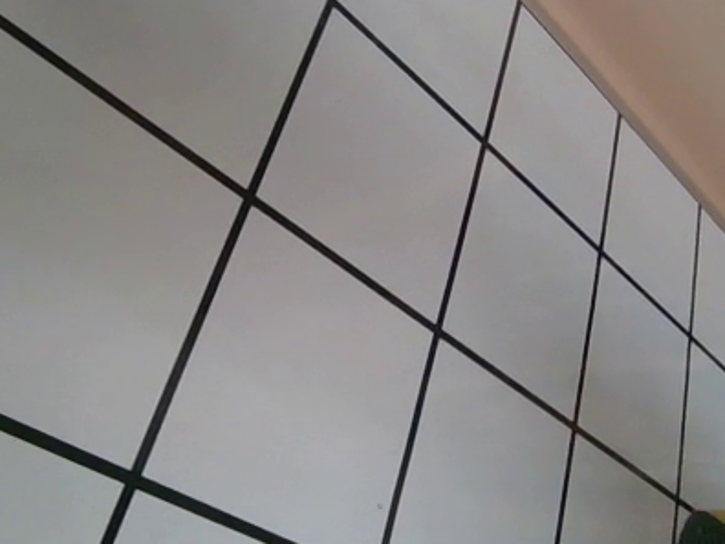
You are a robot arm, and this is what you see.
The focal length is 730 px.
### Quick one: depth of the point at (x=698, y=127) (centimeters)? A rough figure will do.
49

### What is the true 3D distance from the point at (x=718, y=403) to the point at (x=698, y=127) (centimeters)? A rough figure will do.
18

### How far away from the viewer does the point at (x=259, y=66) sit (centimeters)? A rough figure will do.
26

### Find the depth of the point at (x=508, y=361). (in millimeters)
326

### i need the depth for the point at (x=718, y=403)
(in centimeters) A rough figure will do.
46

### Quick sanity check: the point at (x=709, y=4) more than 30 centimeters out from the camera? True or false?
True.

